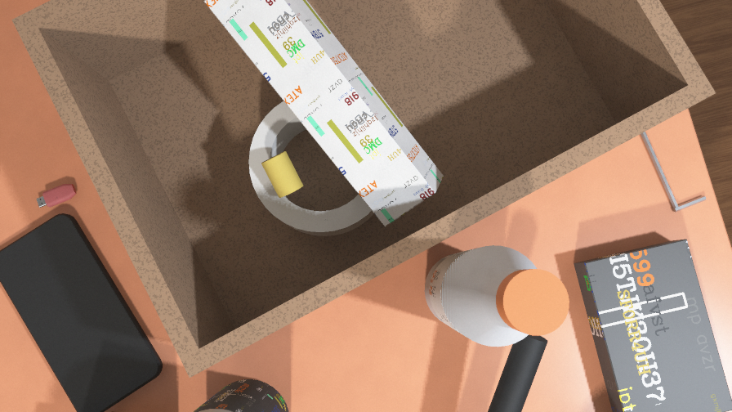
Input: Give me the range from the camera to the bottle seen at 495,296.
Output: 31.4 centimetres
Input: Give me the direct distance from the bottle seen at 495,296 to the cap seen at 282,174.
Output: 20.3 centimetres
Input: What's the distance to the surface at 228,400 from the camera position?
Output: 42.5 centimetres
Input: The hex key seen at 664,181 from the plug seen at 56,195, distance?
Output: 49.5 centimetres
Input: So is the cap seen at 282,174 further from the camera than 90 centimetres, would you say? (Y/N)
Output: N
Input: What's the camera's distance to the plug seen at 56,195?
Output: 52.4 centimetres
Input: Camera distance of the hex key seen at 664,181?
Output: 52.8 centimetres
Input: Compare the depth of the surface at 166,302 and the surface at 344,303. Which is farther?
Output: the surface at 344,303
